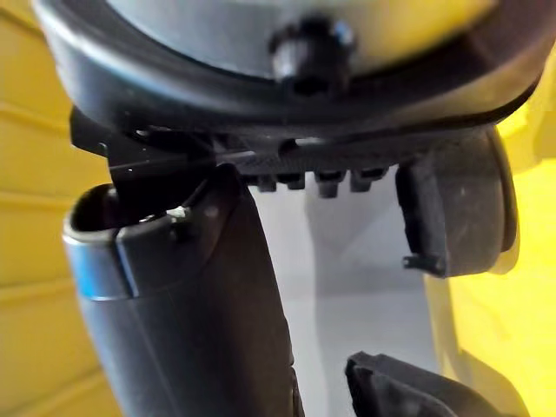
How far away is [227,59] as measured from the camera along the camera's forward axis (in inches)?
1.96

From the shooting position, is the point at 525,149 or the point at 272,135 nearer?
the point at 272,135

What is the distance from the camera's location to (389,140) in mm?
68

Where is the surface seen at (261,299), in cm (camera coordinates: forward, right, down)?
(7.6, -0.6, 2.5)

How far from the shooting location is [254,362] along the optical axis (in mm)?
72

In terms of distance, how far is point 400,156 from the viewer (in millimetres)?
78

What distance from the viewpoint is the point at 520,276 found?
0.07 meters

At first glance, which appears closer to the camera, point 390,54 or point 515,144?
point 390,54

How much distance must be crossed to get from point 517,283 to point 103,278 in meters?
0.11

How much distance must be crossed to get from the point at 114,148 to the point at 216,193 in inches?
1.17

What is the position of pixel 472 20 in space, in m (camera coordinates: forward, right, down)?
(0.047, 0.035, -0.035)

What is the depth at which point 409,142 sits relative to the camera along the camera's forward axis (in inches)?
2.73

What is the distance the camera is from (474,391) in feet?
0.26

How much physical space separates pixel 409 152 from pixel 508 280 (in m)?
0.05

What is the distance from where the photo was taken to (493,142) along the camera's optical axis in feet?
0.32

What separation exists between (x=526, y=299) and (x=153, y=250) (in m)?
0.10

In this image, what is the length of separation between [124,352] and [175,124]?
56 millimetres

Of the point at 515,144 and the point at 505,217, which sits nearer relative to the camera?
the point at 505,217

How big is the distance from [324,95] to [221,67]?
0.02m

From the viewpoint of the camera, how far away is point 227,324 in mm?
63

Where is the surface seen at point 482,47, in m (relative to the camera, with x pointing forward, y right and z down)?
(0.051, 0.039, -0.032)
